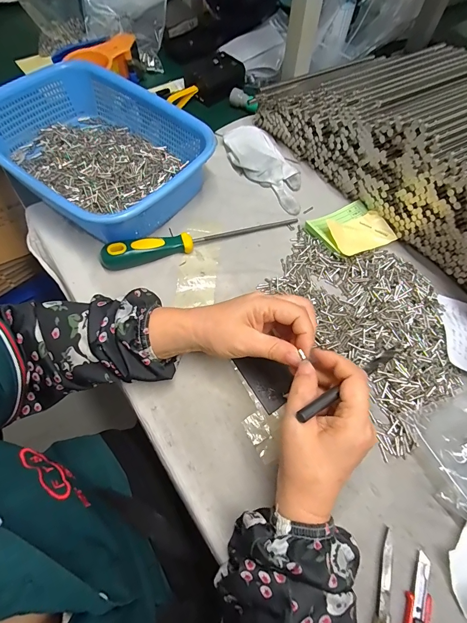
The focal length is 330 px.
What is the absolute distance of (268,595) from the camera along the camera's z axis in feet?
0.706

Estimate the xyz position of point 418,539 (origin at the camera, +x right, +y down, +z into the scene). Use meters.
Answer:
(0.160, 0.197, 0.283)

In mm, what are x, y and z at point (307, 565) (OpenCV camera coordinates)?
(48, 164, 212)

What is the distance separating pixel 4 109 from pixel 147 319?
38.0cm

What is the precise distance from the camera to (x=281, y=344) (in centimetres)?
28.2

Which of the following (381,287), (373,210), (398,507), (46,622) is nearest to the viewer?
(46,622)

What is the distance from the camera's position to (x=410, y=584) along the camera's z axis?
0.871 ft

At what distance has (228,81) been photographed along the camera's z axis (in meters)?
0.539

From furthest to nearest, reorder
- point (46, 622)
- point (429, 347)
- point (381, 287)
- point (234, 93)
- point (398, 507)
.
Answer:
point (234, 93), point (381, 287), point (429, 347), point (398, 507), point (46, 622)

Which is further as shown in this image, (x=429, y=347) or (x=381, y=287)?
(x=381, y=287)

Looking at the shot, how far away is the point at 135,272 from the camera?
15.67 inches

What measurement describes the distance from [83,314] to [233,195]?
0.877 ft

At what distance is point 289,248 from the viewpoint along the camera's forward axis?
42.4 centimetres

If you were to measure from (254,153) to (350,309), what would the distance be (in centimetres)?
27.3

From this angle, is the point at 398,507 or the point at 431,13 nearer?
the point at 398,507

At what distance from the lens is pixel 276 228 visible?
436 millimetres

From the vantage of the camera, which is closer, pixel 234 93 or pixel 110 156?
pixel 110 156

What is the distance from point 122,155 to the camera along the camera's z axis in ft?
1.474

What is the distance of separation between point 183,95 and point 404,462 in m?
0.606

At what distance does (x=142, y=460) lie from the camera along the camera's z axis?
0.435 meters

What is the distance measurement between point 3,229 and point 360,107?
2.497 feet

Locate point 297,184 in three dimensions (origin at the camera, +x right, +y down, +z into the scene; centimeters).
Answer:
(9.1, -18.1, 46.8)

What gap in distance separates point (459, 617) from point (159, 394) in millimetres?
307
